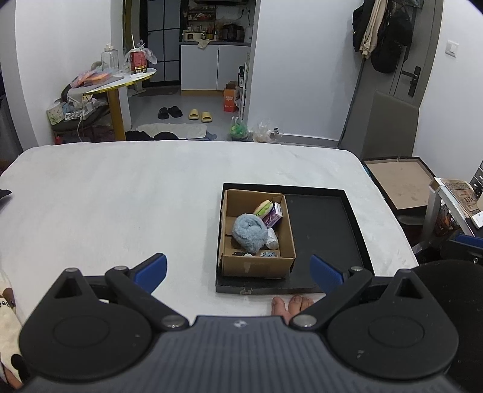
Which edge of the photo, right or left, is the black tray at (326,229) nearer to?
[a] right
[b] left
[a]
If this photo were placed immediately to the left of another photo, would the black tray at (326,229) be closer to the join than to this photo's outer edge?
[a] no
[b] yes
[b]
